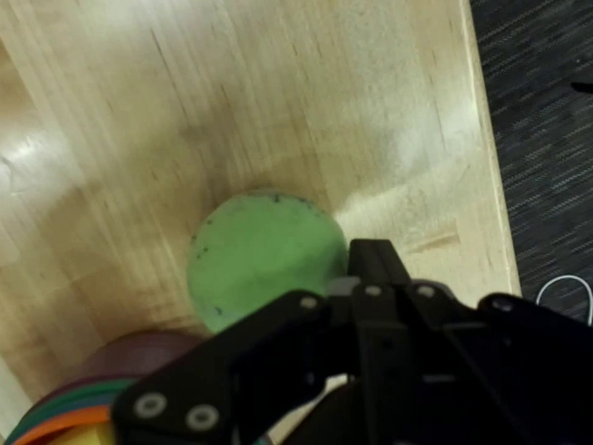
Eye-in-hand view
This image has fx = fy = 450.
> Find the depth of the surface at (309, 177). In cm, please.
Roughly 19.9 centimeters.
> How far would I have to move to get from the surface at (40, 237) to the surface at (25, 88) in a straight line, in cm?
Roughly 6.5 centimeters.
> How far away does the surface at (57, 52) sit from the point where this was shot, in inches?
Roughly 7.0 inches.
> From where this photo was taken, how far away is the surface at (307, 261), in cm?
Roughly 16.4 centimeters.
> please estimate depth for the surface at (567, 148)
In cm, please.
Roughly 125.1 centimeters.
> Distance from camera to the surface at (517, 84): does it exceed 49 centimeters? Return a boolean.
True
